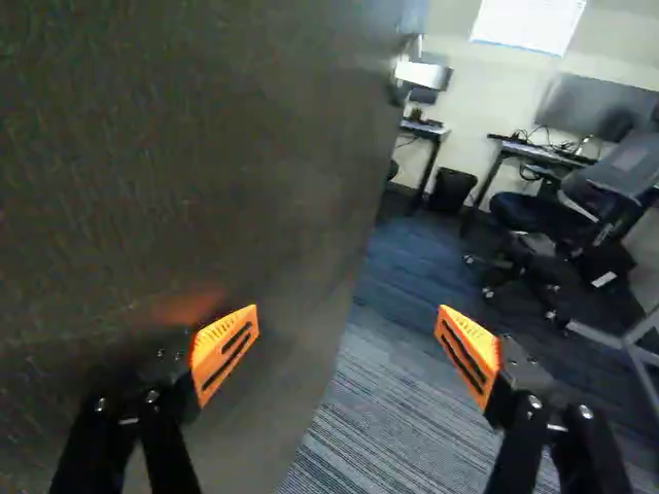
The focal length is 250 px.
Operator: Width of the bin please.
1: 0.69 meters
2: 0.16 meters
3: 0.33 meters
Robot: 3
Operator: Which is farther out, the office chair or the bin?
1: the office chair
2: the bin
Robot: 2
Operator: Could you work out the distance between the office chair and the bin?
1: 0.57 meters
2: 0.82 meters
3: 1.16 meters
4: 1.64 meters
Robot: 3
